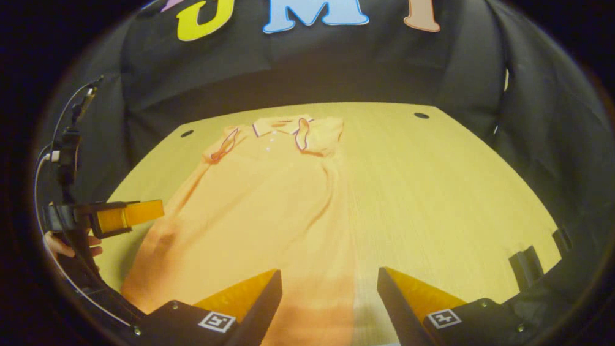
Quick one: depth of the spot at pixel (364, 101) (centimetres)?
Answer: The depth is 67.6cm.
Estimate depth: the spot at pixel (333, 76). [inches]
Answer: Its depth is about 24.1in.
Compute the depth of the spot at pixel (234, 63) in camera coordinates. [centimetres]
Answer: That's 57.7cm.
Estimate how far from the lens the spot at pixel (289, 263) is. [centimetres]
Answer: Somewhere near 20.0cm.
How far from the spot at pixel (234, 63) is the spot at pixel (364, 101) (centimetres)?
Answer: I'd say 51.0cm.
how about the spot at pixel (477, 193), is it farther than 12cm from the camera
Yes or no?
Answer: yes
